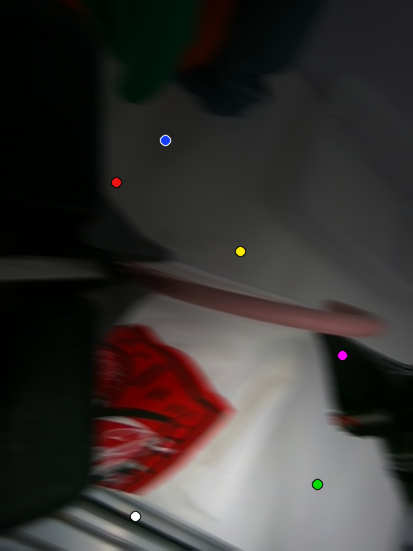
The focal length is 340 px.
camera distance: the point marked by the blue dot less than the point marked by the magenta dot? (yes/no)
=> No
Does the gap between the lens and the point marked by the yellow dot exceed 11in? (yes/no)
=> Yes
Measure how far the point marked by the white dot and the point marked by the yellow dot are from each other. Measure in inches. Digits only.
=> 14.4
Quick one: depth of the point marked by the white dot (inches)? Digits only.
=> 15.5
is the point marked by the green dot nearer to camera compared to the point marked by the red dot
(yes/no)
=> No
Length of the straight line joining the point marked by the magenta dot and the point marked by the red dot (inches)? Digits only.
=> 13.1
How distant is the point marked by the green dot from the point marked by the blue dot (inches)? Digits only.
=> 22.4
